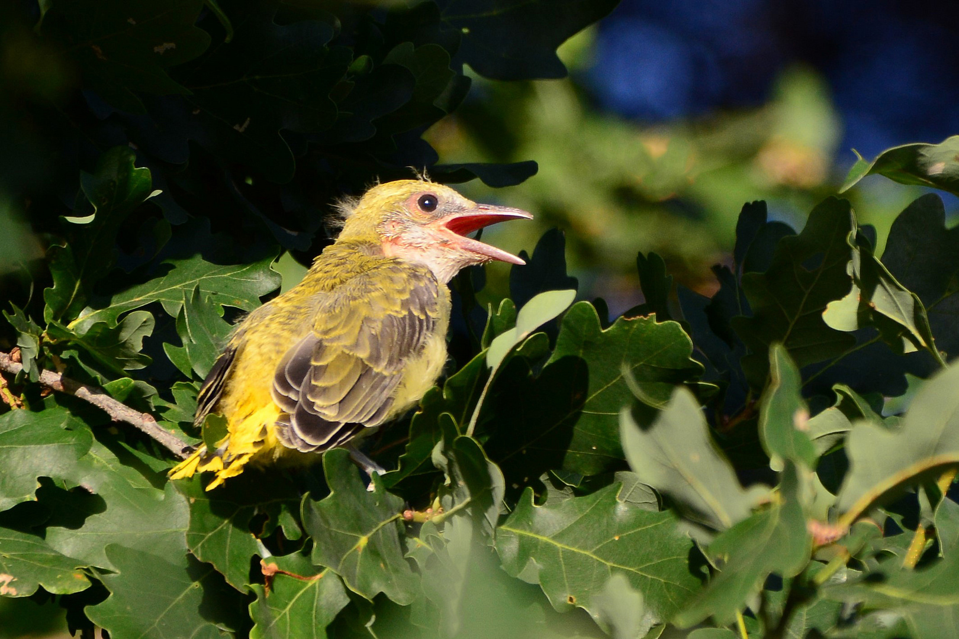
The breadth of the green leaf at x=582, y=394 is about 2in.
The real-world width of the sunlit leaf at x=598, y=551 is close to 2in.
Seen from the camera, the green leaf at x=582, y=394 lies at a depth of 20in.
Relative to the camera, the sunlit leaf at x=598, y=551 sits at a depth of 19in.
